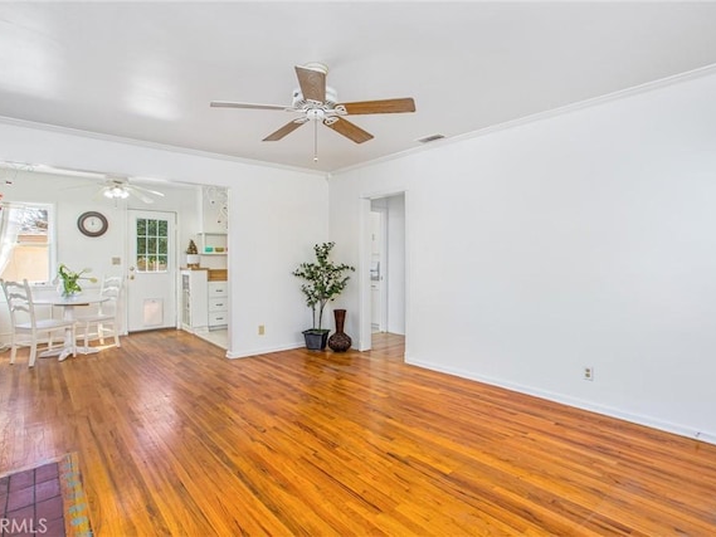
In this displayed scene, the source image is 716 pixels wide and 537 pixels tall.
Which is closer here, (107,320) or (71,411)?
(71,411)

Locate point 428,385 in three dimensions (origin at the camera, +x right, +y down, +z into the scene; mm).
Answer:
(699, 1154, 3879)

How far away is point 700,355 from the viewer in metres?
2.65

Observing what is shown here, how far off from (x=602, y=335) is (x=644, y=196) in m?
1.11

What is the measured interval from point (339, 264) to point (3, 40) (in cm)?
398

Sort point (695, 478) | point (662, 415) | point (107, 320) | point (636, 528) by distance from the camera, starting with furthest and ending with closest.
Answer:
point (107, 320)
point (662, 415)
point (695, 478)
point (636, 528)

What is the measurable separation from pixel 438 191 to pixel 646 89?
199 cm

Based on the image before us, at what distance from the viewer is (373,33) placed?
7.25 ft

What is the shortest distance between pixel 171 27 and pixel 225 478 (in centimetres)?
252

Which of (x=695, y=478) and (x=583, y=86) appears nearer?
(x=695, y=478)

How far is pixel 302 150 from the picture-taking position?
15.0 feet

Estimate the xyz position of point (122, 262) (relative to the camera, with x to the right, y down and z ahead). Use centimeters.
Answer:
(-378, -10, 646)

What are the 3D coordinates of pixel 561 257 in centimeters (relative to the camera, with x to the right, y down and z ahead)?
(176, -10, 335)

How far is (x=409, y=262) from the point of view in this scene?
470 cm

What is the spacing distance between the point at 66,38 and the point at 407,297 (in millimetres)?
3713

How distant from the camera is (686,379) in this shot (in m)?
2.70

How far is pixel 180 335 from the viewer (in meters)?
6.50

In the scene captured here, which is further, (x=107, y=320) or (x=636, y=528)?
(x=107, y=320)

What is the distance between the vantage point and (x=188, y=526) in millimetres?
1876

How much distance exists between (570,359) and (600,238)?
104 cm

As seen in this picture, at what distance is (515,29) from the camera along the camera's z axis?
216cm

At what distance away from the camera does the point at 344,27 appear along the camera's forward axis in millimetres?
2155

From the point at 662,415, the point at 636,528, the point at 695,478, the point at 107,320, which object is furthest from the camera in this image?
the point at 107,320
